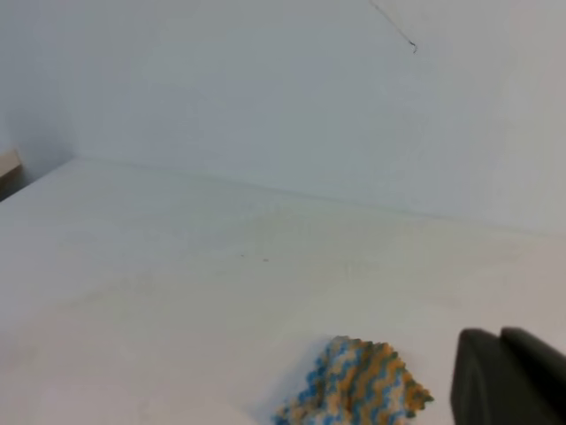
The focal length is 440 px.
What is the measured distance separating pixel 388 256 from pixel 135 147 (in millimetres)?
501

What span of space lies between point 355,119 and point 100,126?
1.551 ft

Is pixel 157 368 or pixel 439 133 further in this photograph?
pixel 439 133

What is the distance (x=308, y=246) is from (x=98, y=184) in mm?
418

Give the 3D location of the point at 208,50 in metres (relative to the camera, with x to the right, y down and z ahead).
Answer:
(-0.109, -0.229, 0.649)

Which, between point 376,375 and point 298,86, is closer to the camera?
point 376,375

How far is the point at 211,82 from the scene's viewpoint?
676mm

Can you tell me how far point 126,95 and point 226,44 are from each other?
0.722ft

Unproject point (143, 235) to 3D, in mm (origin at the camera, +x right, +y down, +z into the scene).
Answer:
(-199, 44, 629)

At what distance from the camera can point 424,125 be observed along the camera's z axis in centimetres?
58.9

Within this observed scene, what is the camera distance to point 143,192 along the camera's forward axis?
2.446ft

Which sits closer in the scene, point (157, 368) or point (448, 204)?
point (157, 368)

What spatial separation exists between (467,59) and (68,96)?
65.6cm

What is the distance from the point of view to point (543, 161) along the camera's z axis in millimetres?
556

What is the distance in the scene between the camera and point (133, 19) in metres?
0.66

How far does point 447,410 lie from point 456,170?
33.7 centimetres

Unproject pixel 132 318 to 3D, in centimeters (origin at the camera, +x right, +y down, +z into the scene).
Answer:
(-16.6, 12.5, 48.5)

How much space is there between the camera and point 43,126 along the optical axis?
84.6 cm

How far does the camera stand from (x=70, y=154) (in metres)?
0.87

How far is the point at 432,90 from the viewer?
0.56 m

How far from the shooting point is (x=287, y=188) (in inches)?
28.31
